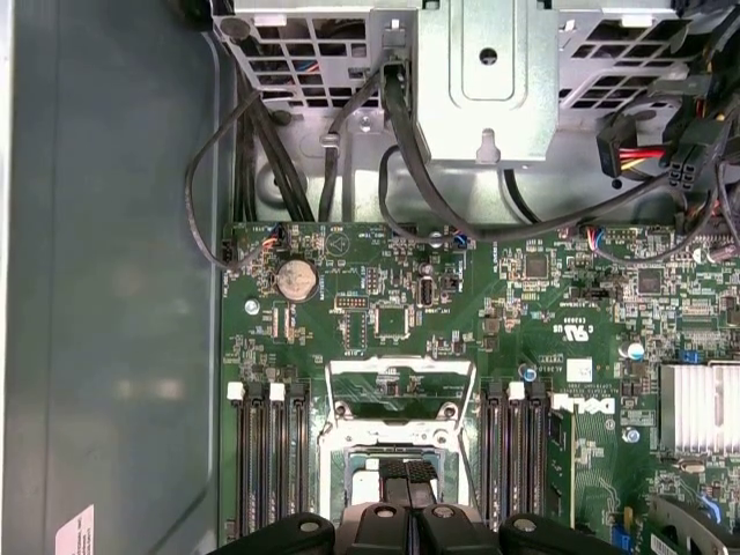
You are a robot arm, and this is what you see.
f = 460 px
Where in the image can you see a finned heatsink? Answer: (700, 405)
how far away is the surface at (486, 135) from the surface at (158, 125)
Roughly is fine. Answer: Looks like 12 cm.
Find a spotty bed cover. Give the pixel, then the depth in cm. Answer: I can't see the spotty bed cover here.
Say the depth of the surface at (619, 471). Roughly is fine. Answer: Close to 23 cm.
